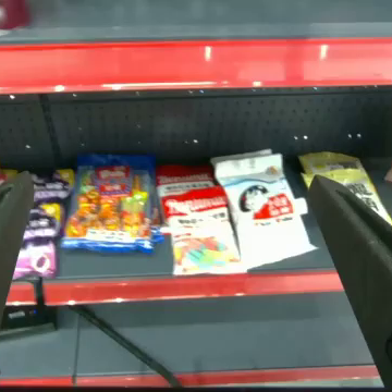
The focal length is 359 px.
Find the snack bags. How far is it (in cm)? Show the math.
Pixel: (114, 202)
Edge pixels: (71, 202), (155, 204)
Size in pixels = √((155 − 71)² + (204 − 202)²) = 84 px
Physical size ≈ 16.0 cm
Distance = focal length × physical size ÷ size in pixels = 359 × 16.0 ÷ 84 = 68.4 cm
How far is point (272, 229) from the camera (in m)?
0.632
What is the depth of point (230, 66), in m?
0.312
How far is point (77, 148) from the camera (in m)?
0.742
